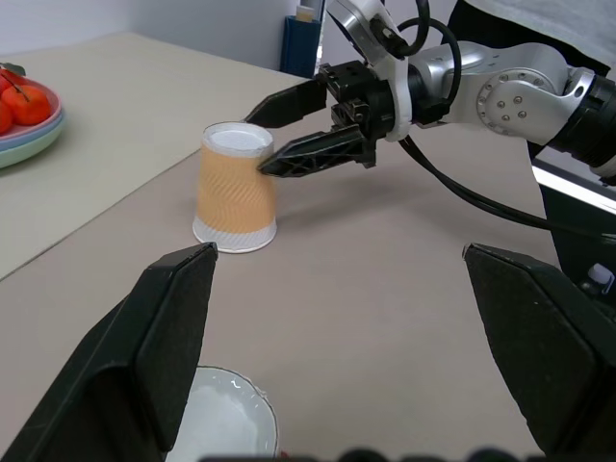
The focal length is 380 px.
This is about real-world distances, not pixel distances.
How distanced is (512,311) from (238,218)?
23.6 cm

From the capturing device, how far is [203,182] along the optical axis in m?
0.29

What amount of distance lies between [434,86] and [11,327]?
1.049ft

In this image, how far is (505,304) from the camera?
84 mm

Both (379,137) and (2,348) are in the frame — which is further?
(379,137)

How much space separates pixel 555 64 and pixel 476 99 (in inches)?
2.15

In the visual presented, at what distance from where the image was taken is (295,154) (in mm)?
271

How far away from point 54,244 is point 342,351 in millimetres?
223

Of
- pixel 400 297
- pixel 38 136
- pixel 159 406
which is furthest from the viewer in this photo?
pixel 38 136

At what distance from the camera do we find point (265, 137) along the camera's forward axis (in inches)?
11.16

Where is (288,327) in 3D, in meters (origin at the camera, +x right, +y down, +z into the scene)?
(-0.014, 0.061, 0.245)

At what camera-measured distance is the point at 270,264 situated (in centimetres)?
28.8

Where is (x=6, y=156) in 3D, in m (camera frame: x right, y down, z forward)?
(-0.269, -0.068, 0.332)

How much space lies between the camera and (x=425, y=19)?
0.23 metres

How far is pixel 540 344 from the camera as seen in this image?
7.1cm

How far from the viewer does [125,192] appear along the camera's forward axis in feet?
1.11

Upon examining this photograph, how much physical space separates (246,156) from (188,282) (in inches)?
7.93

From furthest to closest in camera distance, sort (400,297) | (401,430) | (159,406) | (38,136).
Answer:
1. (38,136)
2. (400,297)
3. (401,430)
4. (159,406)

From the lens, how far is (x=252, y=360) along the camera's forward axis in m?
0.22

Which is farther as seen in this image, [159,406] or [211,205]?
[211,205]

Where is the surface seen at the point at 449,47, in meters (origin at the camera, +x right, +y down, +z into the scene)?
(0.106, -0.142, 0.288)

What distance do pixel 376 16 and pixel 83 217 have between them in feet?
0.87

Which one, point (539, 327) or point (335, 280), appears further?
point (335, 280)
